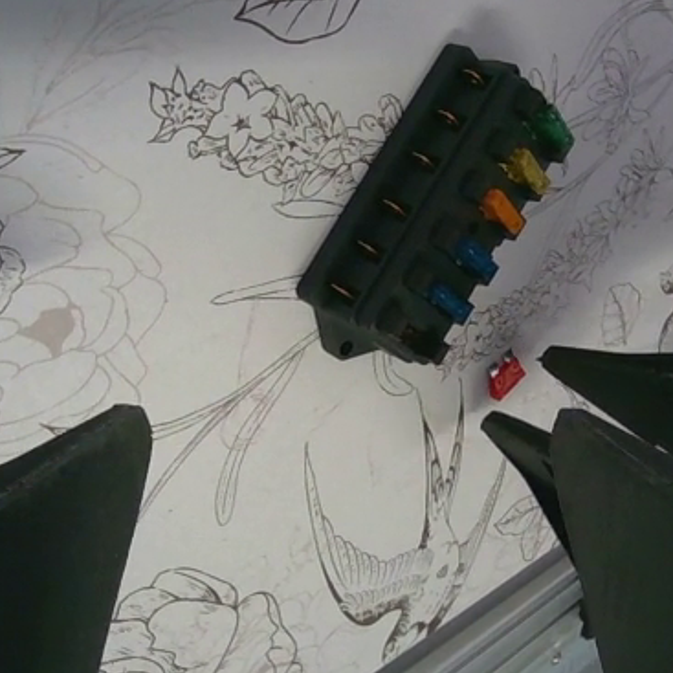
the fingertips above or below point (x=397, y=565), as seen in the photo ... above
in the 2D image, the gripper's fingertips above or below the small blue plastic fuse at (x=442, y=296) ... below
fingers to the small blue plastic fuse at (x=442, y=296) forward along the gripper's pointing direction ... 6 cm
